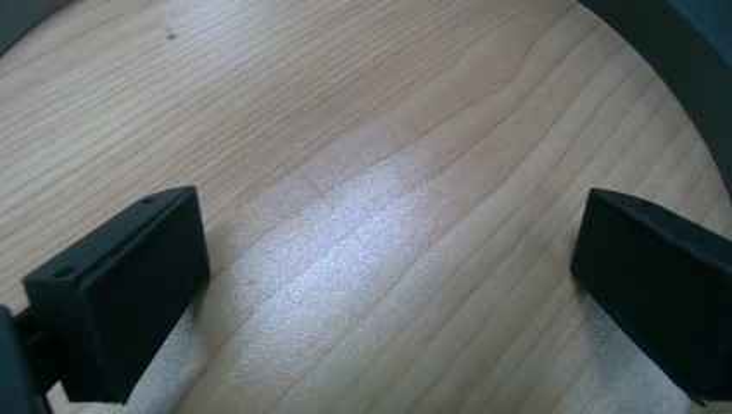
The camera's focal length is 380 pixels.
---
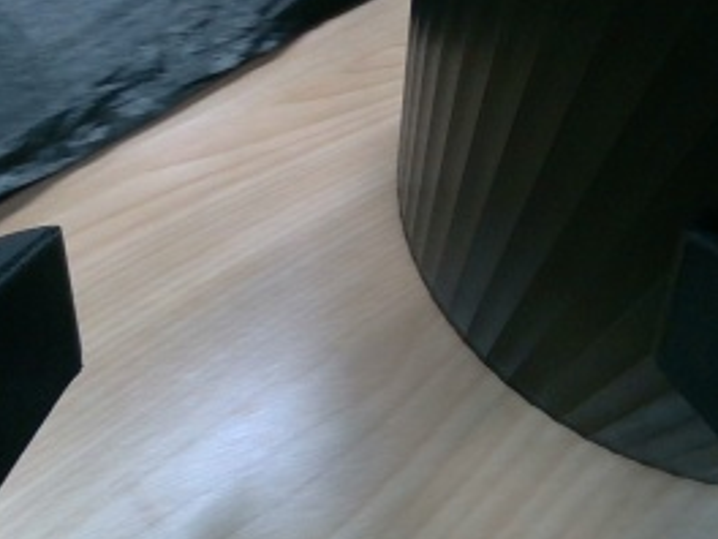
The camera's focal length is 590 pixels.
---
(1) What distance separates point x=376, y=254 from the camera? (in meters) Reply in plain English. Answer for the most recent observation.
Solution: Maybe 0.198 metres.
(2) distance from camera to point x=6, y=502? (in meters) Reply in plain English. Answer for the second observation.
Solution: It's 0.153 metres away.
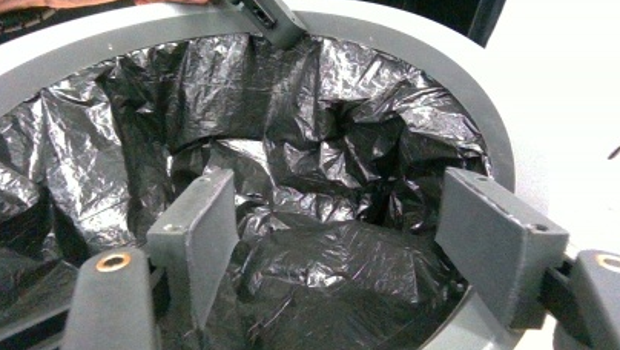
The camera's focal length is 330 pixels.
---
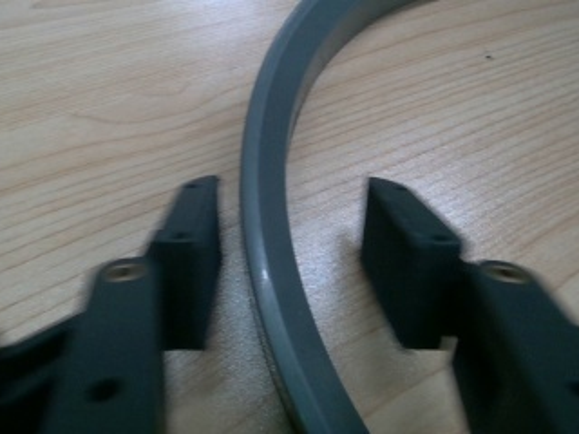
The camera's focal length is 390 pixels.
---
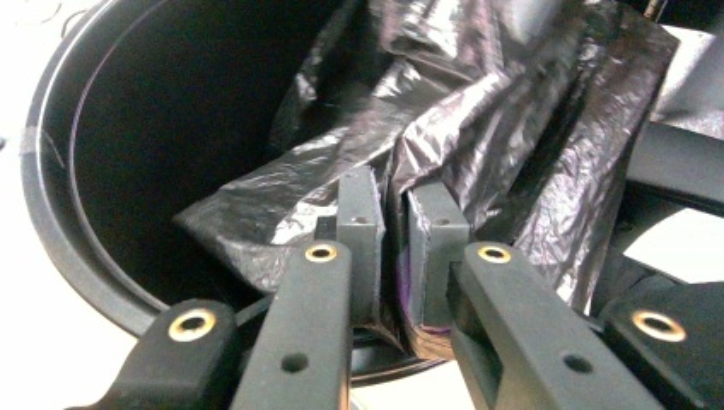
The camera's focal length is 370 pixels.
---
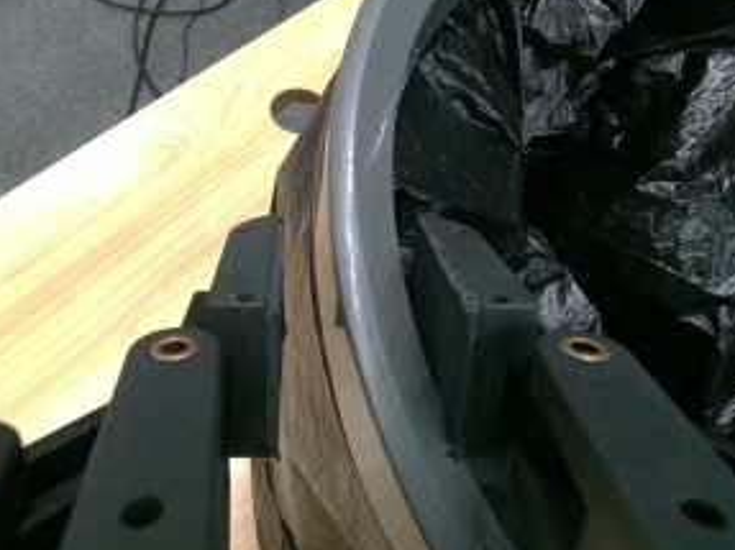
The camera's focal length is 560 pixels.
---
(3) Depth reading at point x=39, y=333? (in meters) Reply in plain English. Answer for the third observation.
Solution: Around 0.060 metres.
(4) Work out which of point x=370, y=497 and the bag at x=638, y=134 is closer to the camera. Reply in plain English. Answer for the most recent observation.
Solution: Point x=370, y=497 is in front.
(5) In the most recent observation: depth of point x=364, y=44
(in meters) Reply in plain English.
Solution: I'd estimate 0.096 metres.
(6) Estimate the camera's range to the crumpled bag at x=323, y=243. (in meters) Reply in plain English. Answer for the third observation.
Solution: About 0.163 metres.
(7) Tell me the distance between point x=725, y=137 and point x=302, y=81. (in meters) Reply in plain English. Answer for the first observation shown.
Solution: Looks like 0.127 metres.
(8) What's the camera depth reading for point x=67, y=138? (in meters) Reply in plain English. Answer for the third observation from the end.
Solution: 0.123 metres from the camera.
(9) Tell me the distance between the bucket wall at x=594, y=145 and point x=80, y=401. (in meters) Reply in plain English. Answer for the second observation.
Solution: It's about 0.150 metres.
